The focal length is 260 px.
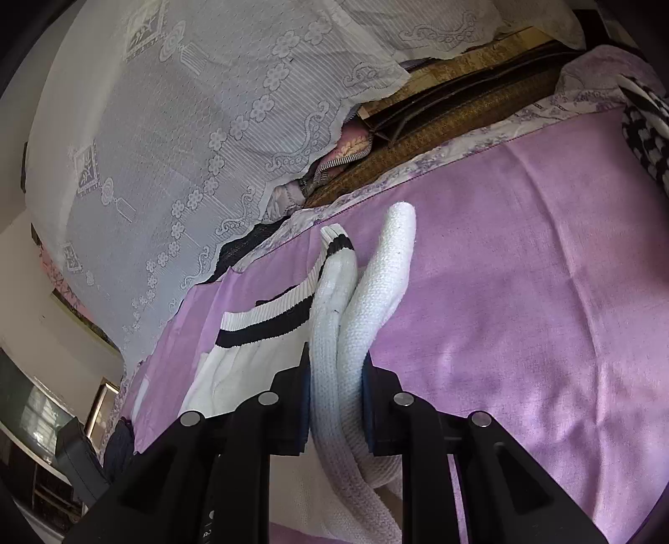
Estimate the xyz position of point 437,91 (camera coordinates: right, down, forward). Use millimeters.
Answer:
(161, -308, 302)

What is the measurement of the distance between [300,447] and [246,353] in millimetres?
239

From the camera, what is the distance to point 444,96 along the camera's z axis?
30.1 centimetres

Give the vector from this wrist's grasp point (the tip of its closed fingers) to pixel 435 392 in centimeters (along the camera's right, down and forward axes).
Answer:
(5.8, 2.7, 0.6)

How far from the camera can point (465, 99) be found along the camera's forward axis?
0.298m

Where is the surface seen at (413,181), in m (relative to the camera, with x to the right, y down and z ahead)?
(0.082, -0.110, 0.252)

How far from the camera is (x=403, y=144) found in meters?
0.366

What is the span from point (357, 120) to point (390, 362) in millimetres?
419

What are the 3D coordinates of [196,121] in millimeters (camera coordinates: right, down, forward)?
(-276, -322, 378)

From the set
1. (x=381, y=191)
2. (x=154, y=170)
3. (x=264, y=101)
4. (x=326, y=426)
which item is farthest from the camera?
(x=154, y=170)

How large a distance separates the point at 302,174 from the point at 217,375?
36.1 cm

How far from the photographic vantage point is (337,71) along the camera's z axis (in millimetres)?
288

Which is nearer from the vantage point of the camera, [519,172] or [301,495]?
[301,495]

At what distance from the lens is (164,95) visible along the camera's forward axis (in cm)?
33.1

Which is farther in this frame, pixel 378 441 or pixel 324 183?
pixel 324 183

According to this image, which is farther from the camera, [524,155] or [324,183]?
[324,183]

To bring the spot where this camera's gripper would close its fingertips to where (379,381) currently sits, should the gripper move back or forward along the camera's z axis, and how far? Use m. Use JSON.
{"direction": "back", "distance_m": 0.039}

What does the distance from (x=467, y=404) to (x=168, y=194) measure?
67.4 cm

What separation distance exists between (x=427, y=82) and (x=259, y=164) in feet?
1.112

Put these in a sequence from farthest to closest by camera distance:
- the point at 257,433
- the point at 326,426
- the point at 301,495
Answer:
the point at 301,495 → the point at 326,426 → the point at 257,433

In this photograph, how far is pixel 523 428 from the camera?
0.294 ft

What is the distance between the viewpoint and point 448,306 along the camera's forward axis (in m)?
0.166

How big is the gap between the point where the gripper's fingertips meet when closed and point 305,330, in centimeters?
12.0

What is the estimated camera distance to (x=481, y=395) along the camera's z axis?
0.382 feet

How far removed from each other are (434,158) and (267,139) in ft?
0.962

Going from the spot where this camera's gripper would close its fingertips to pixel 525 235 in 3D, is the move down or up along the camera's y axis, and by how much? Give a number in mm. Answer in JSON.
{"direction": "up", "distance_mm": 72}

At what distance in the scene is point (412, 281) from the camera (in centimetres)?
19.6
